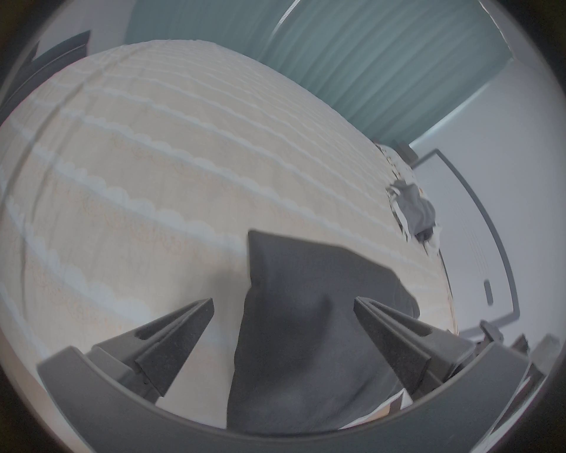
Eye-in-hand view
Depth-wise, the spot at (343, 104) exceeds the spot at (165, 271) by one hundred two centimetres.
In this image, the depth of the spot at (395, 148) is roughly one hundred thirty-three centimetres.
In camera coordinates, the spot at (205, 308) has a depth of eight centimetres.
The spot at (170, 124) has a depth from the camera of fifteen centimetres.
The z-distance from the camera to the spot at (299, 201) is twenty-one centimetres.
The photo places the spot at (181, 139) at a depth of fifteen centimetres.
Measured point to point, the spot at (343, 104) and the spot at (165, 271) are one hundred sixty-eight centimetres apart.
